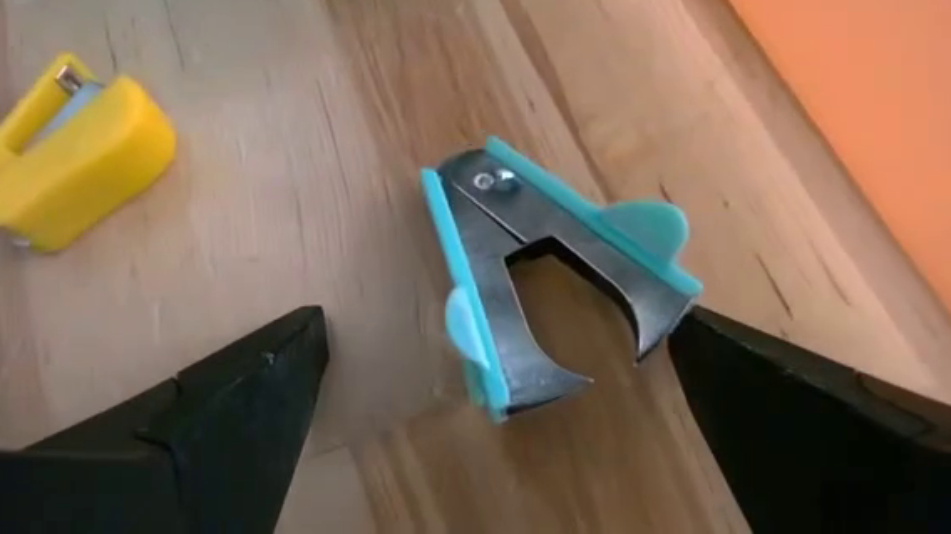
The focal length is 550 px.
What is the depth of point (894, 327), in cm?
11.5
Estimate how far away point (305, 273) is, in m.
0.108
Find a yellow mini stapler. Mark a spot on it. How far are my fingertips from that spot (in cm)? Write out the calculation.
Where the fingertips would meet: pixel (507, 326), depth: about 10.9 cm
Yellow mini stapler: pixel (69, 149), depth: about 10.0 cm
Ahead = object depth - fingertip depth = 10.0 - 10.9 = -0.9 cm
Right of the fingertips: about -8.2 cm
Down from the fingertips: about -3.4 cm
Straight-line distance = sqrt(ahead^2 + right^2 + down^2) = sqrt((-0.9)^2 + (-8.2)^2 + (-3.4)^2) = 8.9 cm
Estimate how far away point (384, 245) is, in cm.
11.1
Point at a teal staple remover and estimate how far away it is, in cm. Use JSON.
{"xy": [493, 253], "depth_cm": 9.9}
